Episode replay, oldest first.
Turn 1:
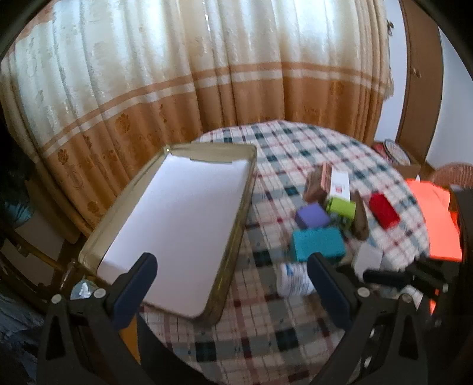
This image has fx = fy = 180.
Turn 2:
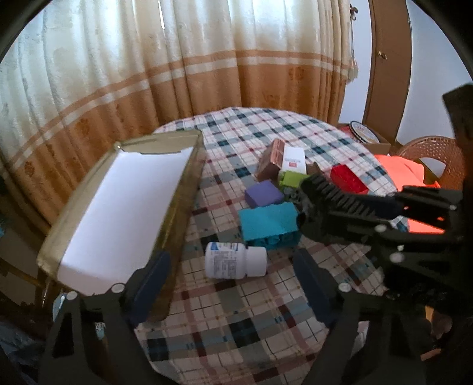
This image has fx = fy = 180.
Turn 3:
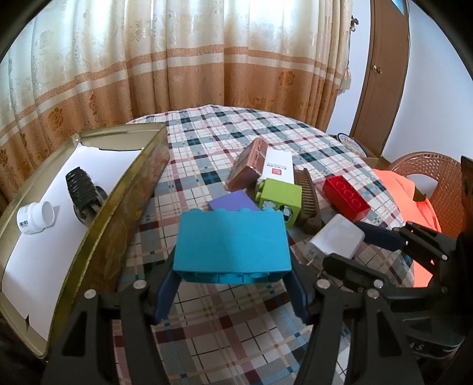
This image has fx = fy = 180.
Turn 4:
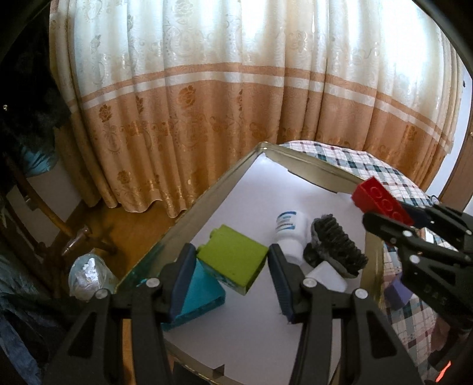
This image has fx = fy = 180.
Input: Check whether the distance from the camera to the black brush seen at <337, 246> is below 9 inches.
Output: yes
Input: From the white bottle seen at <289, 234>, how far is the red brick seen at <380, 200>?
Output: ~3.6 inches
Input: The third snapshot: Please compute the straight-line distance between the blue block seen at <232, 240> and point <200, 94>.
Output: ~23.2 inches
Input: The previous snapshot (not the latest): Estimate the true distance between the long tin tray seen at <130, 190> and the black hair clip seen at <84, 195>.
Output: ~1.8 inches
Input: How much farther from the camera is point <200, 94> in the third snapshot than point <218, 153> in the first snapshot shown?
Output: 7.3 inches
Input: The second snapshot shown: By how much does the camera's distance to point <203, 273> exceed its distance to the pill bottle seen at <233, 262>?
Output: ~1.1 inches
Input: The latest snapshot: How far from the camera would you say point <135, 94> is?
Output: ~20.0 inches
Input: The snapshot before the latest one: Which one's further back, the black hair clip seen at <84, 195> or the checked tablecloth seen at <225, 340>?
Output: the black hair clip
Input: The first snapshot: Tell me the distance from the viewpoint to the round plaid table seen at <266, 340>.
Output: ~5.5 inches
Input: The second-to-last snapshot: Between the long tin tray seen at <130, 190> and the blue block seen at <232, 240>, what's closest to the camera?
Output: the blue block
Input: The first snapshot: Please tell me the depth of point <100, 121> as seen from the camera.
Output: ~21.2 inches
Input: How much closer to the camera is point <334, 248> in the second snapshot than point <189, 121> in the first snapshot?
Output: 17.7 inches
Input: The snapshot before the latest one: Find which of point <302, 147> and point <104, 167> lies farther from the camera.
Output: point <302, 147>
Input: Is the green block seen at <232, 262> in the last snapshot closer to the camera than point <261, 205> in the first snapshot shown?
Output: yes
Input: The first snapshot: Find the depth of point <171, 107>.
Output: ~23.3 inches
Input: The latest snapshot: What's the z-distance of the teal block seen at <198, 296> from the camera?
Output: ~4.7 inches
